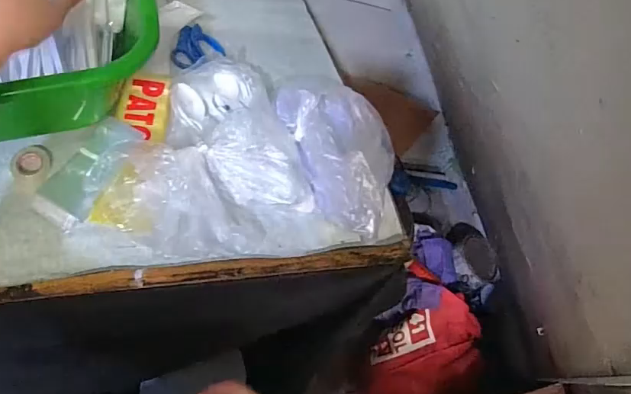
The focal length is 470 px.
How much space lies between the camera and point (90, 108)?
43.8cm

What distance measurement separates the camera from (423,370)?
110.1 centimetres

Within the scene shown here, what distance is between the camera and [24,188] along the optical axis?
39.4 centimetres

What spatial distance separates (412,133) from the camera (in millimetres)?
1333

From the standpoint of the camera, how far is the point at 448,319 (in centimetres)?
121.5

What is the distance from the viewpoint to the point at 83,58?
1.345 ft

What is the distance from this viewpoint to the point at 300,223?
50.5 cm

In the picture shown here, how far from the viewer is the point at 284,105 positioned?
541 mm
